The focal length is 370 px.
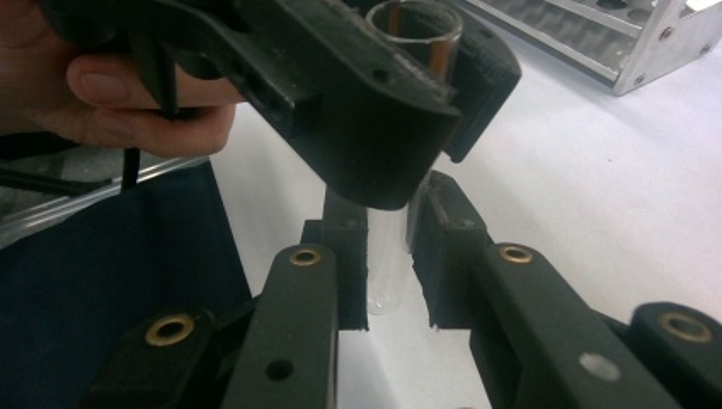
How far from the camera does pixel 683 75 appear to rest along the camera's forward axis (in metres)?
0.26

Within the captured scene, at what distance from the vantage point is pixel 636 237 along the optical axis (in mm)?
179

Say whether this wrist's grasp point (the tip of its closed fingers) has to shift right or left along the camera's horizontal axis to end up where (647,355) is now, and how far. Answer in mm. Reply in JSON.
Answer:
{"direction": "right", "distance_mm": 35}

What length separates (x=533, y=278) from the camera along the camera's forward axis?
66mm

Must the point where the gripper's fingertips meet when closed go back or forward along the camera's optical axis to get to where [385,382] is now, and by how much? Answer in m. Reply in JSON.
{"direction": "forward", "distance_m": 0.035}

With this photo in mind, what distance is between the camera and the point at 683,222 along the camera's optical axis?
0.18 metres

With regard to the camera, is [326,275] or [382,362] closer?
[326,275]

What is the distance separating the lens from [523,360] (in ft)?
0.18

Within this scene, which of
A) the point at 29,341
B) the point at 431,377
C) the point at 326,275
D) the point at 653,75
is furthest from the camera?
the point at 653,75

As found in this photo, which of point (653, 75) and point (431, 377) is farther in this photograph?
point (653, 75)

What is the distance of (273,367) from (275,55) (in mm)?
48

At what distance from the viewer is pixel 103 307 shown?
0.707 ft

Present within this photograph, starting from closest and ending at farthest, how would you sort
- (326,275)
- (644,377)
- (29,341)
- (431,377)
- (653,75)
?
1. (644,377)
2. (326,275)
3. (431,377)
4. (29,341)
5. (653,75)

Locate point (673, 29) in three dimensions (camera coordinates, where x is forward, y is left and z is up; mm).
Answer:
(224, -191, 106)

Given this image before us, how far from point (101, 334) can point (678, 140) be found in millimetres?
352

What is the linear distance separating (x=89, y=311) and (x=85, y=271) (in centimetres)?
3.1

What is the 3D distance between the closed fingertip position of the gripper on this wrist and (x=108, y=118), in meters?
0.11

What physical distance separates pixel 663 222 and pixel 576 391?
18.8 centimetres

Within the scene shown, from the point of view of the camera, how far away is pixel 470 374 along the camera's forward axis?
0.15 metres

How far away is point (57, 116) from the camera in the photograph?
147 millimetres

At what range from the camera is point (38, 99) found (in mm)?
137

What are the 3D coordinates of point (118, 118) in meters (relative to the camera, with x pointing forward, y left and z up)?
(0.133, 0.088, 0.031)

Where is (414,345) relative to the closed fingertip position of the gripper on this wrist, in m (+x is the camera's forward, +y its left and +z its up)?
(0.044, -0.014, -0.053)

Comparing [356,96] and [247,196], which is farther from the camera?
[247,196]

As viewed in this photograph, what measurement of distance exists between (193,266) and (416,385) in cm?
15.5

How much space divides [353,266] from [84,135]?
14.0 centimetres

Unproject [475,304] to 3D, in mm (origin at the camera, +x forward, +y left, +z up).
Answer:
(77, -24, -21)
